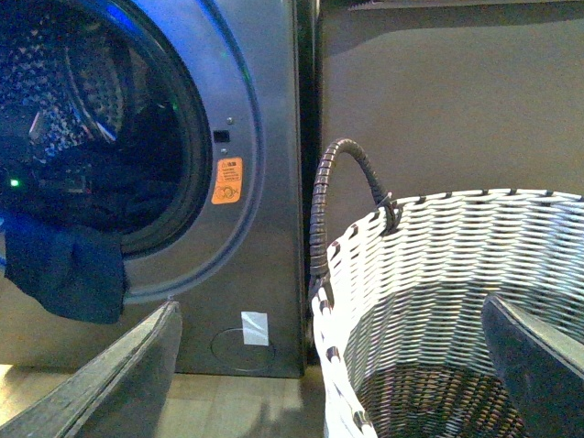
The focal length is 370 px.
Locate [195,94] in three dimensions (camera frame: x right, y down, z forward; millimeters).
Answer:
(-109, -141, 414)

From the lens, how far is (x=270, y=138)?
42.3 centimetres

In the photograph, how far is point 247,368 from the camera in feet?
2.13

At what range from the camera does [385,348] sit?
46.7 centimetres

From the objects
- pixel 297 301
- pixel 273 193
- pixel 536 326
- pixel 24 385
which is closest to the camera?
pixel 536 326

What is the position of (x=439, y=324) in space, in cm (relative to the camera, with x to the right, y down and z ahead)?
(19.4, 13.9, 47.4)

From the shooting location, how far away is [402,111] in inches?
16.04

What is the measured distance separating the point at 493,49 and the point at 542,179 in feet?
0.55

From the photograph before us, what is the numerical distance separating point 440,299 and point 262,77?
0.34 m

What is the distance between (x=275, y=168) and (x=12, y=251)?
43.9cm

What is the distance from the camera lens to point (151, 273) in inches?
21.70

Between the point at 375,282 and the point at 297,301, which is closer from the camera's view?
the point at 375,282

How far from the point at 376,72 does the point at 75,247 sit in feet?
1.62

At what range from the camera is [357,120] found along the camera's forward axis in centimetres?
41.9

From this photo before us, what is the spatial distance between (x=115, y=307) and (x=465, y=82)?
0.58 m

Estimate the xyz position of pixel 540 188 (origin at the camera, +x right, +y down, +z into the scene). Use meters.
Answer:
(0.302, -0.037, 0.439)

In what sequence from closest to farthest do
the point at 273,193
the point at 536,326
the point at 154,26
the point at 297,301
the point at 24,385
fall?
1. the point at 536,326
2. the point at 154,26
3. the point at 273,193
4. the point at 297,301
5. the point at 24,385

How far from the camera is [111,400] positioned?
0.07 metres

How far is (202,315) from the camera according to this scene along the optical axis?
0.58 m

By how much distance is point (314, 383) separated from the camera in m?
0.66

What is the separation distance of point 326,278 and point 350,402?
8.9 cm

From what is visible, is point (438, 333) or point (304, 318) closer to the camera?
point (438, 333)

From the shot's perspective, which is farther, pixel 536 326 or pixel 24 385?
pixel 24 385
